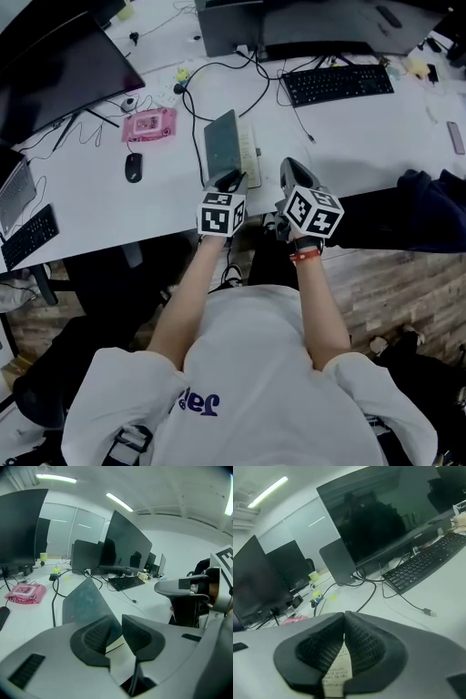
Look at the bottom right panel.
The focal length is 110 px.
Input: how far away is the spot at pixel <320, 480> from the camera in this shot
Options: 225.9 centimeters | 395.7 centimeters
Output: 225.9 centimeters
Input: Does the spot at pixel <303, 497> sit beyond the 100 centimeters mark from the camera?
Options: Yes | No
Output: Yes
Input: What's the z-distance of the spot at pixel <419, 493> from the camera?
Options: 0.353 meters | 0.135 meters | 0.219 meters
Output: 0.353 meters
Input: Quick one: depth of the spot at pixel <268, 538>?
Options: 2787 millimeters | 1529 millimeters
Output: 2787 millimeters
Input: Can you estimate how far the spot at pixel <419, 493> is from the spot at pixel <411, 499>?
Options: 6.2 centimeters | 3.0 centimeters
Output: 6.2 centimeters
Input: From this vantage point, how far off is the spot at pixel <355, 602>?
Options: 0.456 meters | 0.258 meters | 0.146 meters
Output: 0.456 meters
